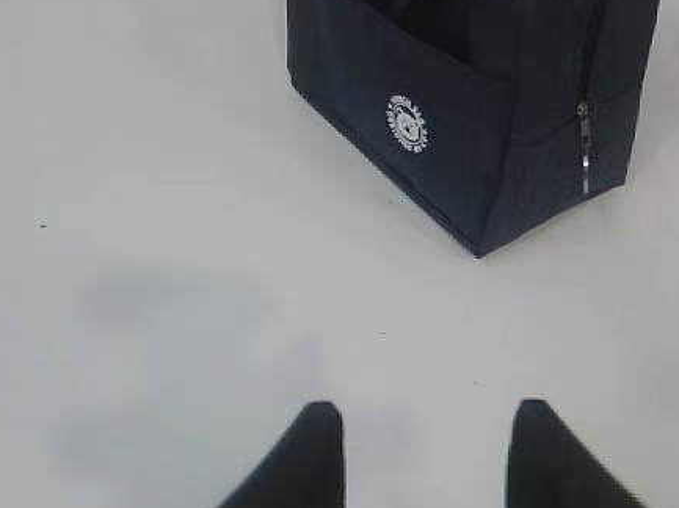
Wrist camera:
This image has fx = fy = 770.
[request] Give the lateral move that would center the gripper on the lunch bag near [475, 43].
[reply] right 2.6 cm
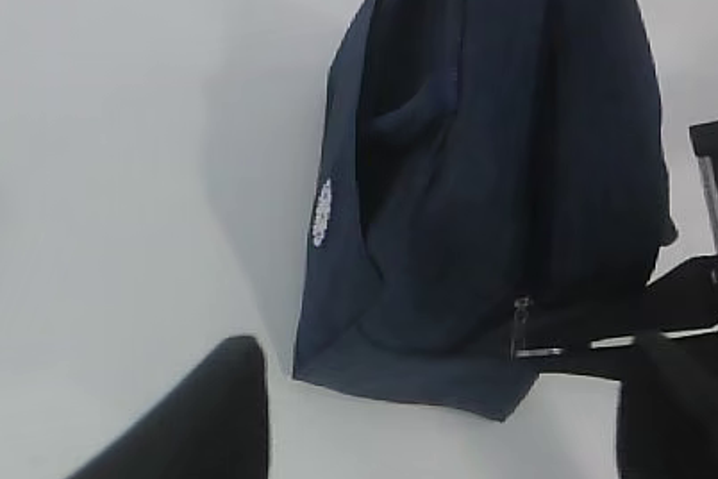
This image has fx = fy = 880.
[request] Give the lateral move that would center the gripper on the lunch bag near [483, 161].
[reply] right 1.5 cm
